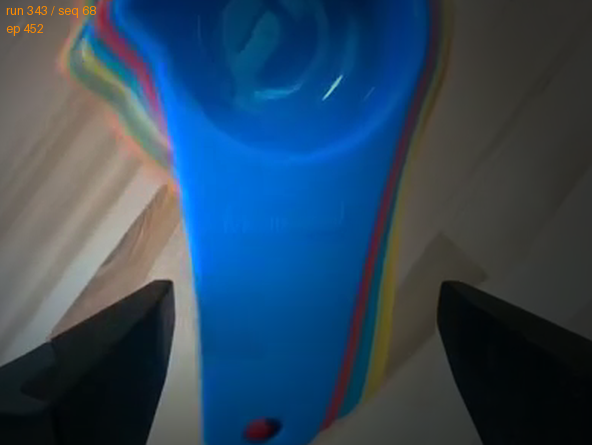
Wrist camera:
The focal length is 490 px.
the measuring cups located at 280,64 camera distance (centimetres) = 10.2
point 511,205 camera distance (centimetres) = 20.2
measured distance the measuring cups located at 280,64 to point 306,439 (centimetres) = 8.9
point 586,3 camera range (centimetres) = 19.2
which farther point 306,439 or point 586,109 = point 586,109
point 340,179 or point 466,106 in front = point 340,179
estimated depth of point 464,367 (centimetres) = 9.7
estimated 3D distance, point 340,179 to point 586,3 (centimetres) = 15.7
